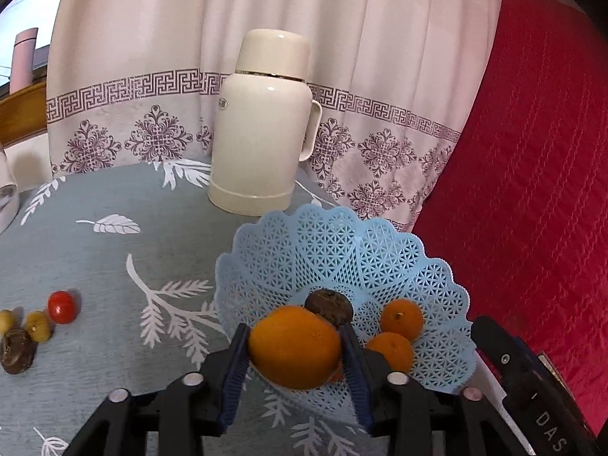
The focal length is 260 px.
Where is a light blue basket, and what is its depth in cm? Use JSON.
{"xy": [338, 251], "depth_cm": 27.1}
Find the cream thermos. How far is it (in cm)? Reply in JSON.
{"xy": [263, 126], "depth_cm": 27.0}
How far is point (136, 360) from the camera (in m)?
0.156
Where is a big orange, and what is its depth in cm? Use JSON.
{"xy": [294, 352], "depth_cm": 9.5}
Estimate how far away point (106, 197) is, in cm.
29.8
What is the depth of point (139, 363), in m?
0.156
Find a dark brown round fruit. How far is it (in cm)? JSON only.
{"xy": [328, 306], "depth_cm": 20.5}
